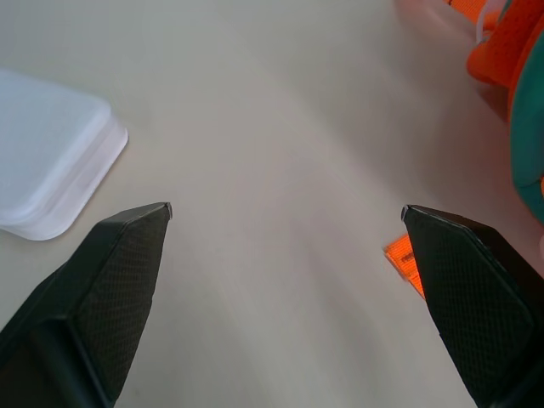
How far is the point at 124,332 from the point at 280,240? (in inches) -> ~4.0in
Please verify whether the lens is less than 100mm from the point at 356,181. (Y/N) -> N
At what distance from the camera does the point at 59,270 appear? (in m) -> Roughly 0.062m.
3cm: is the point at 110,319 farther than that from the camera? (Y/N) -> Y
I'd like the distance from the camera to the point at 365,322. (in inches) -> I'd say 5.6in.
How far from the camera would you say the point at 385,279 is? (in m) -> The point at 385,279 sits about 0.151m away.
